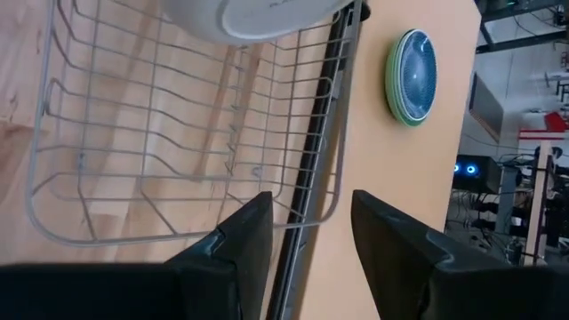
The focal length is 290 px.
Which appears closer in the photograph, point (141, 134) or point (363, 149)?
point (141, 134)

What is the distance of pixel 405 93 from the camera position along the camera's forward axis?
71.8cm

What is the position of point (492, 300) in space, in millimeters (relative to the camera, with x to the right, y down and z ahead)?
(31, 21, 42)

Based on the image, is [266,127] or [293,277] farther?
[293,277]

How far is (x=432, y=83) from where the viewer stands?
2.615ft

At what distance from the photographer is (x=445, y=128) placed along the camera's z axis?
100.4 cm

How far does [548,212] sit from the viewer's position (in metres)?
2.320

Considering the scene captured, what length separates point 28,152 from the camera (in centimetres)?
28.6

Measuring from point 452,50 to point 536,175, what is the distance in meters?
2.037

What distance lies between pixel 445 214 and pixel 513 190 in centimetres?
218.8

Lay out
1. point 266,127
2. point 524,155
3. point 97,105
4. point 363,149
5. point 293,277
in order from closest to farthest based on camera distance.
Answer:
point 97,105
point 266,127
point 293,277
point 363,149
point 524,155

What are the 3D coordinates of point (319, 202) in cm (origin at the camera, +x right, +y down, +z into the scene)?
(7.7, 8.8, 59.4)

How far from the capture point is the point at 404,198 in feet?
2.761

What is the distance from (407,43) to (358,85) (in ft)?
0.611

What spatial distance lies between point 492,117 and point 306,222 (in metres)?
4.394

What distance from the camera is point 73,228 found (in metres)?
0.315

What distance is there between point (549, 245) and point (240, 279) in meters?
3.301

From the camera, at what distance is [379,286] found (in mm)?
83

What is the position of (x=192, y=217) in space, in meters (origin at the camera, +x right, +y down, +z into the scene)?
(-0.128, 0.082, 0.408)

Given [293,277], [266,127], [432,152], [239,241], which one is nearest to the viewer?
[239,241]

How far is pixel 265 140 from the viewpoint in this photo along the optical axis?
18.94 inches

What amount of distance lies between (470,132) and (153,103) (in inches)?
152.83

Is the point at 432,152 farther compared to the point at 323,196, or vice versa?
the point at 432,152
